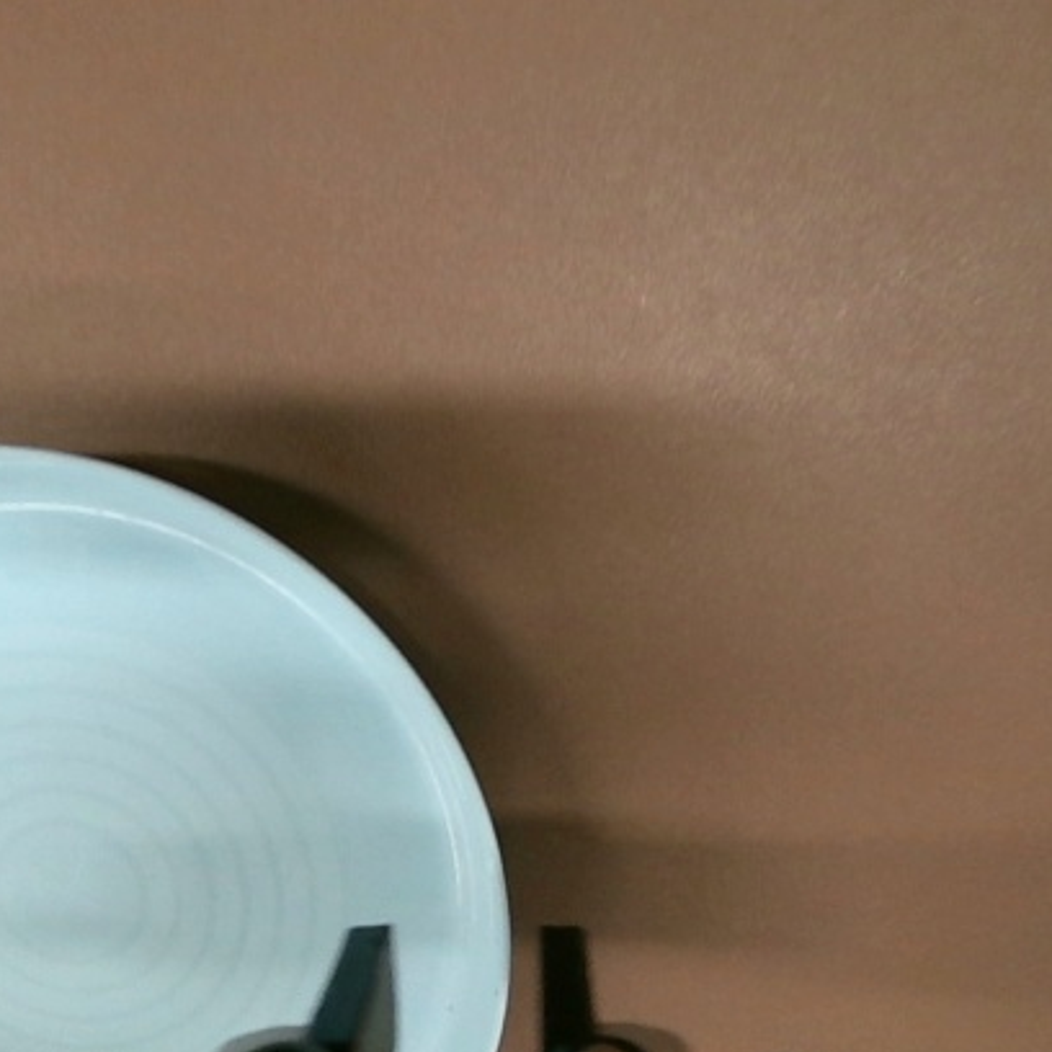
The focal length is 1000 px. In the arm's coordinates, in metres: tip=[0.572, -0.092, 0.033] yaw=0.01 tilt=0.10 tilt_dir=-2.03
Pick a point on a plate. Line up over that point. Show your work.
Plate: at (68, 769)
Going straight down, the gripper lands at: (466, 969)
Error right in the picture ≈ -0.072 m
Error up in the picture ≈ 0.031 m
Picture right, in the arm's axes = (cos(yaw), sin(yaw)) = (cos(0.01), sin(0.01)) = (1.000, 0.010)
Picture up, in the arm's axes = (-sin(yaw), cos(yaw)) = (-0.010, 1.000)
Move = error right × picture right + error up × picture up = -0.072 × (1.000, 0.010) + 0.031 × (-0.010, 1.000) = (-0.072, 0.030) m
New position = tip + move = (0.572, -0.092) + (-0.072, 0.030) = (0.500, -0.062) m
Distance to move = √((-0.072)² + 0.030²) = 0.078 m
Lined up before moving (within 0.02 m)? 0.078 ≥ 0.02, so no
